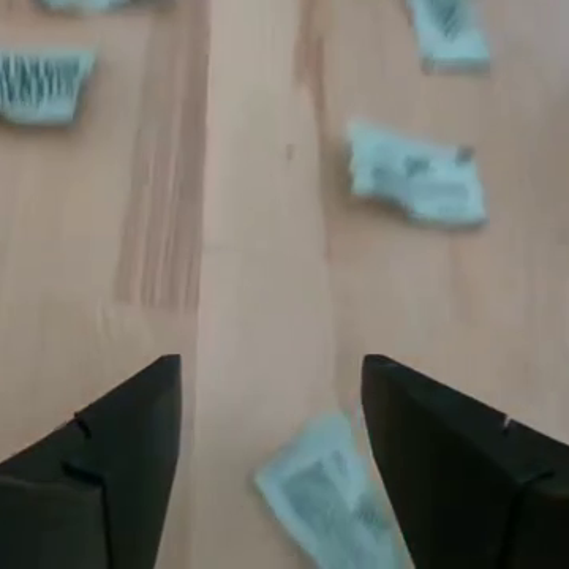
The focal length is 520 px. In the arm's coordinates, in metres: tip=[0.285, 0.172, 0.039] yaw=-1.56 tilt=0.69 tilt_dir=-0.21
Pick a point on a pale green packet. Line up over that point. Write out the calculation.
Pale green packet: pixel (26, 81)
Spot straight below the gripper: (227, 396)
Gap right in the image ≈ -0.067 m
Gap up in the image ≈ 0.096 m
Image right, in the arm's axes = (cos(yaw), sin(yaw)) = (cos(-1.56), sin(-1.56)) = (0.011, -1.000)
Image up, in the arm's axes = (-sin(yaw), cos(yaw)) = (1.000, 0.011)
Move = gap right × image right + gap up × image up = -0.067 × (0.011, -1.000) + 0.096 × (1.000, 0.011) = (0.095, 0.068) m
Goal = tip + move = (0.285, 0.172) + (0.095, 0.068) = (0.380, 0.240) m
Length of the move = √(0.095² + 0.068²) = 0.117 m
Lined up to begin with (within 0.02 m)? 0.117 ≥ 0.02, so no
